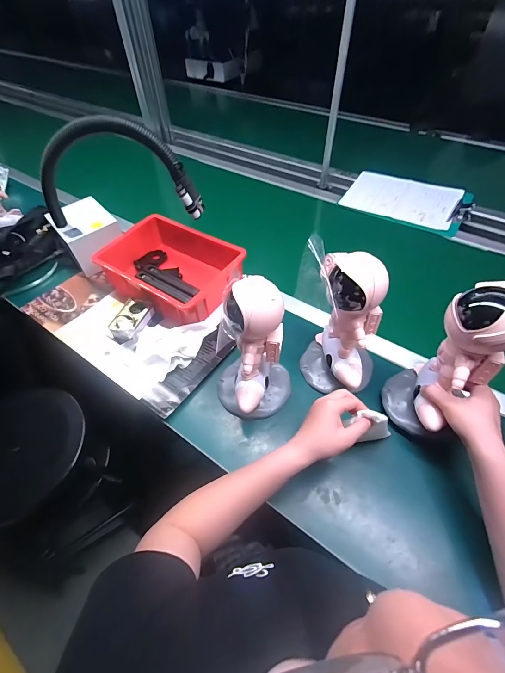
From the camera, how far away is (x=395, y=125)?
1184 mm

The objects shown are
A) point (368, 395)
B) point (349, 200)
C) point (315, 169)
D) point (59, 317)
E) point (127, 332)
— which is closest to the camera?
point (368, 395)

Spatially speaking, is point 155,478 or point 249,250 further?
point 249,250

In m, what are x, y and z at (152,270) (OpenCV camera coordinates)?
(-0.211, -0.135, 0.667)

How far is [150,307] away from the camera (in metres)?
0.68

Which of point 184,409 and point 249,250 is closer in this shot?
point 184,409

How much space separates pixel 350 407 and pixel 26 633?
0.97 m

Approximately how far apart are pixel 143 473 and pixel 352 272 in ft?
2.43

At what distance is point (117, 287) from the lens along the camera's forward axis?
72.9 cm

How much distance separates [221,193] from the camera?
121.7cm

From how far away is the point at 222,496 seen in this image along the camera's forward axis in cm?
40.1

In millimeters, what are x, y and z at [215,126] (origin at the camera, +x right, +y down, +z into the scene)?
(-188, -1035, 1645)

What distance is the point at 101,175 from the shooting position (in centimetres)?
121.2

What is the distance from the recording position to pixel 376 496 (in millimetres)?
468

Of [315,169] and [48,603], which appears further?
[315,169]

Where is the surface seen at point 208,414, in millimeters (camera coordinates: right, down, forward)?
(-79, 139, 553)

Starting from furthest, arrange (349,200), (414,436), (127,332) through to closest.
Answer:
(349,200)
(127,332)
(414,436)

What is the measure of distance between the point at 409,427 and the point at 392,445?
3.9 cm

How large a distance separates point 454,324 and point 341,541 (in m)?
0.32

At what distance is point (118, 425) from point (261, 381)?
0.50m

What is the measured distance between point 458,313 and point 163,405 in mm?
462

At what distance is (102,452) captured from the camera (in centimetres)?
77.8

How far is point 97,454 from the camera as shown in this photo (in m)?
0.77
